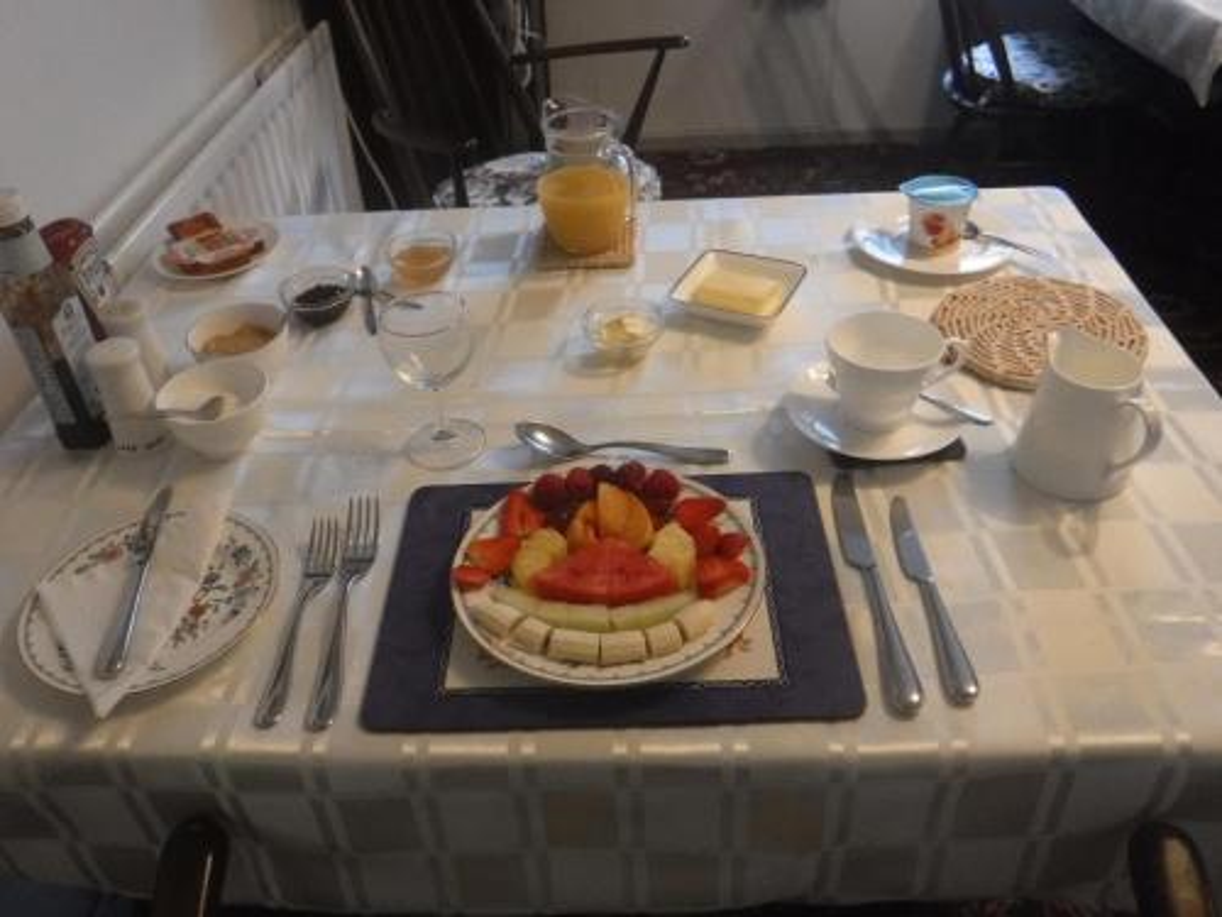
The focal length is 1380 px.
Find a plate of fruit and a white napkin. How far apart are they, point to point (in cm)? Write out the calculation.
Plate of fruit: pixel (607, 575), depth: about 87.5 cm
White napkin: pixel (162, 588), depth: about 93.0 cm
Difference across the image: about 30.0 cm
Depth difference = 93.0 - 87.5 = 5.5 cm
Total distance = sqrt(difference across the image^2 + depth difference^2) = sqrt(30.0^2 + 5.5^2) = 30.5 cm
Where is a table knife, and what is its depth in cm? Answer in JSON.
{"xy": [881, 607], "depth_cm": 89.0}
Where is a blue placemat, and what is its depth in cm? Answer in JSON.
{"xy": [661, 703], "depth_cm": 84.2}
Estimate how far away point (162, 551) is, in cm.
96.1
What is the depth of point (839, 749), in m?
0.815
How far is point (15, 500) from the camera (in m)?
1.033
